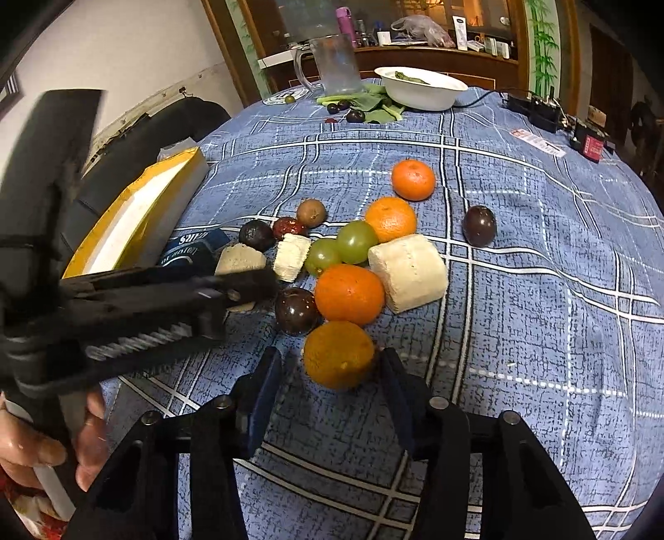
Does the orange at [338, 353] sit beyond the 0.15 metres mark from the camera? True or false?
false

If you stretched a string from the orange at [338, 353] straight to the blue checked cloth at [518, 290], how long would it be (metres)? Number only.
0.118

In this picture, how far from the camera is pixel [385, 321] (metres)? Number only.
0.139

